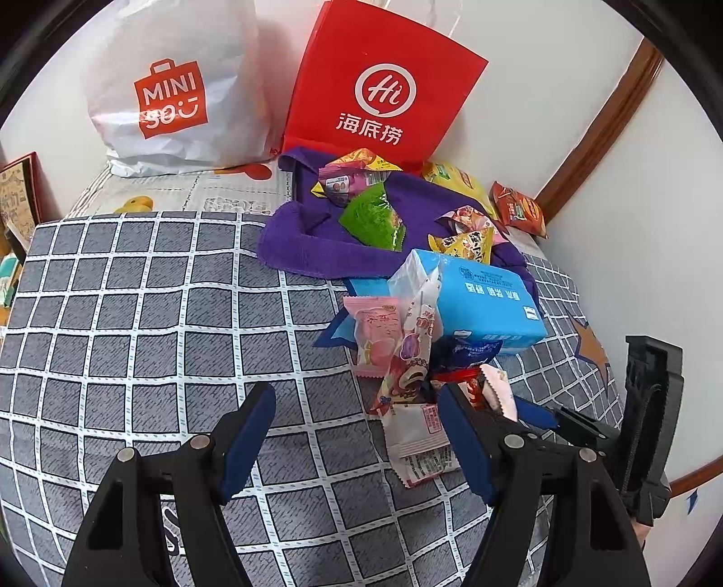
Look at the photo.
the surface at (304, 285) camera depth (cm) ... 24
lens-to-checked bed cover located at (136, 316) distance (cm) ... 17
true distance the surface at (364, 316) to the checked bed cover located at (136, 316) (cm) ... 19
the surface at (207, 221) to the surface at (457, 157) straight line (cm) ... 52
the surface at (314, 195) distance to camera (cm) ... 32
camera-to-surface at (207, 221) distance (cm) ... 23
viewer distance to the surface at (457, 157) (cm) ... 50
